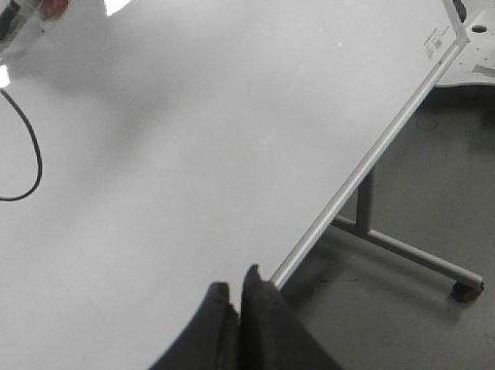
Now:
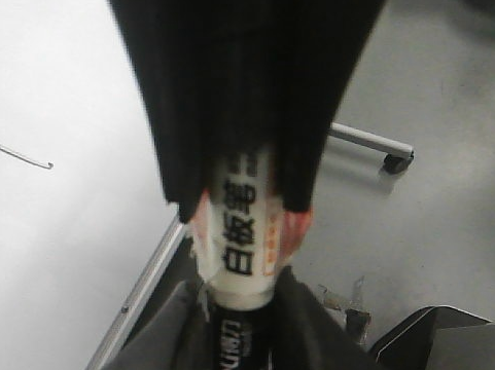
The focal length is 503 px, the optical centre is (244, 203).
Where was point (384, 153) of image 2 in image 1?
[452, 280]
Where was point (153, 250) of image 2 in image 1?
hidden
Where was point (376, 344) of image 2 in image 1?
out of view
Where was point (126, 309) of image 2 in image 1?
hidden
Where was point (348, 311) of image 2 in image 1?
out of view
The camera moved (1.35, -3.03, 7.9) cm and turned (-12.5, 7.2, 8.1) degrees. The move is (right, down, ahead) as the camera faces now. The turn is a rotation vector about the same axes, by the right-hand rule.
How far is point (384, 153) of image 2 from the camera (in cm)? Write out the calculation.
Match in image 1: (452, 280)
Lens distortion: small
With the camera's turn undone = (452, 280) rotated by (12.5, -7.2, -8.1) degrees = (381, 145)
Disparity in y = 145 - 153 = -8 px, too small to triangulate
Depth by eye: about 130.8 cm
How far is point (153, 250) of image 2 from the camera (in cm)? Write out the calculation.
Match in image 1: hidden, so can't triangulate
Depth by eye: about 40.8 cm
